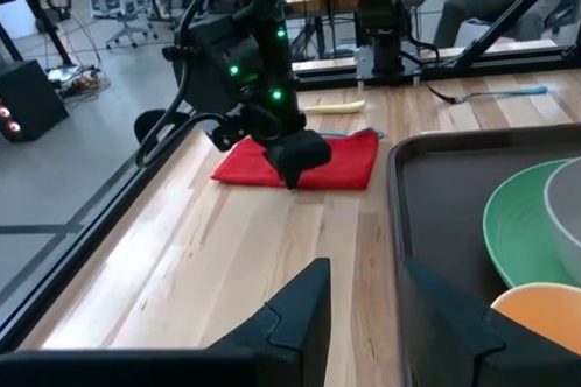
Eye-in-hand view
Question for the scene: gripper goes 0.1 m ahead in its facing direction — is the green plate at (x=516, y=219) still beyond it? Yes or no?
Yes

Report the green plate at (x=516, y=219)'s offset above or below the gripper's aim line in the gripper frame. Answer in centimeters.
It's 8.2 cm down in the gripper's frame.

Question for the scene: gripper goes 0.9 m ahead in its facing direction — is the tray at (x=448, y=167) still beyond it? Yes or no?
No

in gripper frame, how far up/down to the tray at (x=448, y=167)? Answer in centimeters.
Go 5.9 cm down.

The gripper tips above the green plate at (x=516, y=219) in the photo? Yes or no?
No.

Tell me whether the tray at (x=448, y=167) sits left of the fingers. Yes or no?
No

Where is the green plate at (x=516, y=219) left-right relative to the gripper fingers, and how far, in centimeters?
Close to 17.1 cm to the right.

